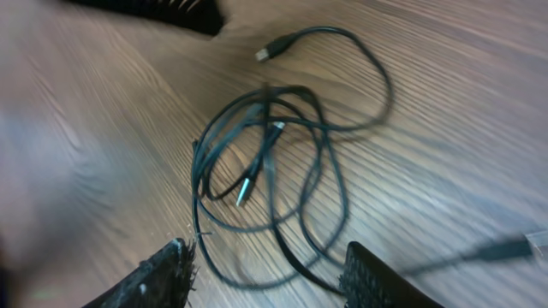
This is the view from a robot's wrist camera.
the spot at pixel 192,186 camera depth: 0.304 metres
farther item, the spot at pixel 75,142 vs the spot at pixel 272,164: the spot at pixel 75,142
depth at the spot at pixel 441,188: 0.208 metres
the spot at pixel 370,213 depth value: 0.223 metres
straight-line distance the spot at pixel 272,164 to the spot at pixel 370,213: 0.100 metres
